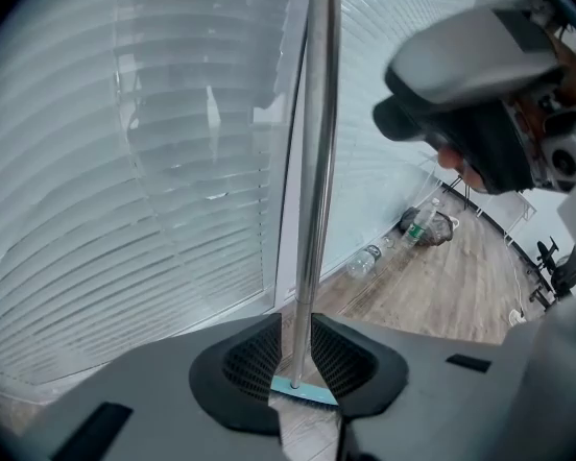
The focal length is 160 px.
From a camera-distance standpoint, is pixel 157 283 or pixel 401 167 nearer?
pixel 157 283

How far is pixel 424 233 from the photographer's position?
731 millimetres

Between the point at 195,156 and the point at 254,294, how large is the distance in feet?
1.210

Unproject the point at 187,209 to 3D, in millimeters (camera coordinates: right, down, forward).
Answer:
(-113, -24, 161)

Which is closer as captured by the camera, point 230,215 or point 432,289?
point 230,215

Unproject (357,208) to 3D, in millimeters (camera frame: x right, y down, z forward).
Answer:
(202, -67, 434)

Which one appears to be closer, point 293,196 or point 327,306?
point 293,196

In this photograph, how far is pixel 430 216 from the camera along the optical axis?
25.42 inches

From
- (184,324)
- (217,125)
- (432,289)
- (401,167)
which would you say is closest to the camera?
(217,125)

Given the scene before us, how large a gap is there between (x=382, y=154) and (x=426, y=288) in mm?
698

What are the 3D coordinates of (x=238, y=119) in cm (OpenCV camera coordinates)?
(-4.8, -10.6, 13.1)

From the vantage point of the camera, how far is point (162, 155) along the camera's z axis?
0.375 ft

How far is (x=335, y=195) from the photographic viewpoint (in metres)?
0.330

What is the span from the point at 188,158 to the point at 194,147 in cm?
1.2

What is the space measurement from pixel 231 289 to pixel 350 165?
0.365m

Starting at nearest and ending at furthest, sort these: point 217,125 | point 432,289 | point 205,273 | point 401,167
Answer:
point 217,125 < point 205,273 < point 401,167 < point 432,289

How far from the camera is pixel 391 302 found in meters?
0.532

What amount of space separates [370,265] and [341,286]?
0.504ft

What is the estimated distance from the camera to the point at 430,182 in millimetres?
963

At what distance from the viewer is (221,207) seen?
0.186m

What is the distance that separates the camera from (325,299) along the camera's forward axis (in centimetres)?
53.3

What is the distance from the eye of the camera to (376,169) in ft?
1.176

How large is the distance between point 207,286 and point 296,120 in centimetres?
29.9
